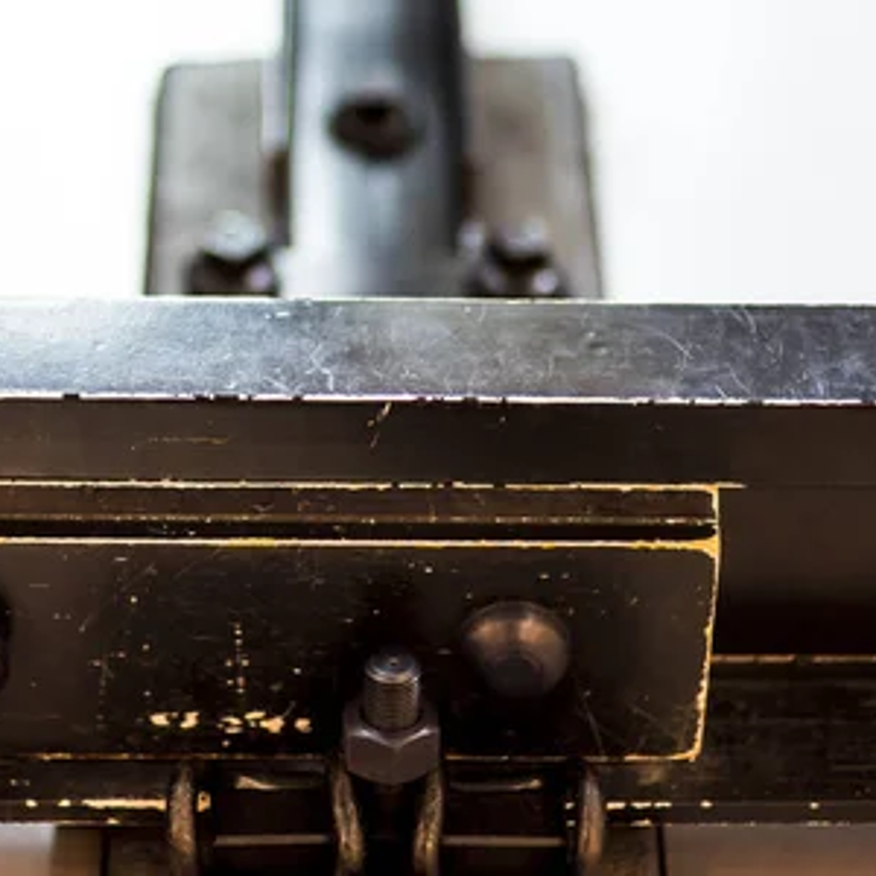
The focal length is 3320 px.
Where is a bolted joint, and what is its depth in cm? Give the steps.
Position in the image: (515, 264)
Edges: (468, 249), (565, 281)
Apparent size = sqrt((565 - 468)**2 + (281 - 249)**2) = 102 px
Real size ~ 2.6 cm
Distance from the camera = focal length * real size / apparent size = 3320 * 2.6 / 102 = 84.6 cm
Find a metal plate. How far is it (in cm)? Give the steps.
Position in the image: (497, 147)
Edges: (159, 164), (585, 159)
Apparent size = sqrt((585 - 159)**2 + (164 - 159)**2) = 426 px
Real size ~ 11.8 cm
Distance from the camera = focal length * real size / apparent size = 3320 * 11.8 / 426 = 92.0 cm
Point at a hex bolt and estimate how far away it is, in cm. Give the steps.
Position in the image: (389, 725)
Edges: (389, 784), (392, 649)
Apparent size = sqrt((392 - 389)**2 + (784 - 649)**2) = 135 px
Real size ~ 2.9 cm
Distance from the camera = focal length * real size / apparent size = 3320 * 2.9 / 135 = 71.3 cm
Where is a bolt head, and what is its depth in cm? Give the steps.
Position in the image: (518, 649)
Edges: (465, 629), (567, 667)
Apparent size = sqrt((567 - 465)**2 + (667 - 629)**2) = 109 px
Real size ~ 2.3 cm
Distance from the camera = focal length * real size / apparent size = 3320 * 2.3 / 109 = 70.1 cm
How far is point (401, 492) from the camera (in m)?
0.709
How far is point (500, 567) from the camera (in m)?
0.712
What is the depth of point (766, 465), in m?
0.714
